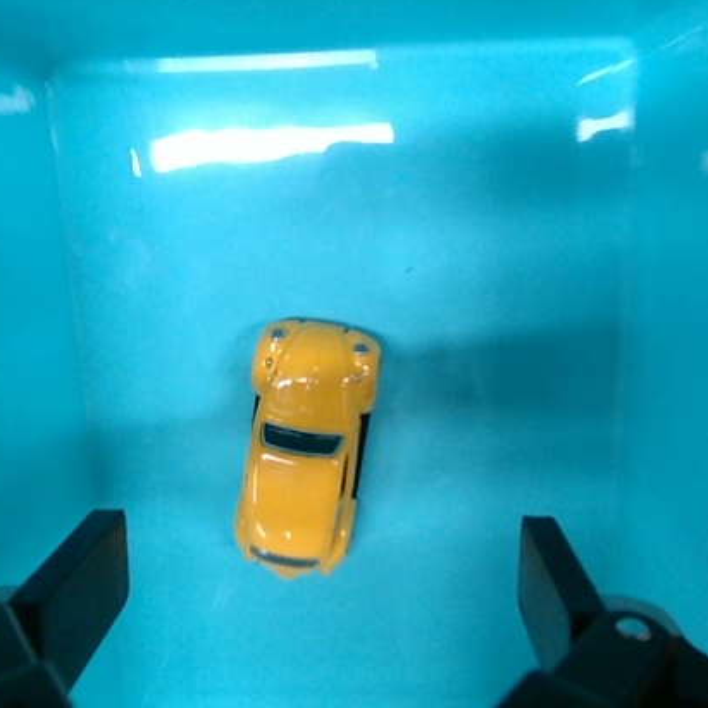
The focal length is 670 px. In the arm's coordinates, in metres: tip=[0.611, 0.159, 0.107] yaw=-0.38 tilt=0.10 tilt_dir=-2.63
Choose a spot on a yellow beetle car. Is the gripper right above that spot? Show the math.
Yellow beetle car: pixel (314, 371)
Going straight down, the gripper lands at: (354, 429)
Gap right in the image ~ -0.015 m
Gap up in the image ~ 0.022 m
Image right, in the arm's axes = (cos(yaw), sin(yaw)) = (cos(-0.38), sin(-0.38)) = (0.929, -0.371)
Image up, in the arm's axes = (-sin(yaw), cos(yaw)) = (0.371, 0.929)
Move = gap right * image right + gap up * image up = -0.015 * (0.929, -0.371) + 0.022 * (0.371, 0.929) = (-0.006, 0.026) m
Target = tip + move = (0.611, 0.159) + (-0.006, 0.026) = (0.605, 0.185) m
Length of the move = sqrt((-0.006)**2 + 0.026**2) = 0.027 m
Lined up (within 0.02 m)? 0.027 >= 0.02, so no
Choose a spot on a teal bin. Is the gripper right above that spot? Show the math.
Teal bin: pixel (524, 147)
Going straight down, the gripper lands at: (354, 429)
Gap right in the image ~ 0.063 m
Gap up in the image ~ 0.103 m
Image right, in the arm's axes = (cos(yaw), sin(yaw)) = (cos(-0.38), sin(-0.38)) = (0.929, -0.371)
Image up, in the arm's axes = (-sin(yaw), cos(yaw)) = (0.371, 0.929)
Move = gap right * image right + gap up * image up = 0.063 * (0.929, -0.371) + 0.103 * (0.371, 0.929) = (0.097, 0.072) m
Target = tip + move = (0.611, 0.159) + (0.097, 0.072) = (0.708, 0.231) m
Length of the move = sqrt(0.097**2 + 0.072**2) = 0.121 m
Lined up (within 0.02 m)? 0.121 >= 0.02, so no
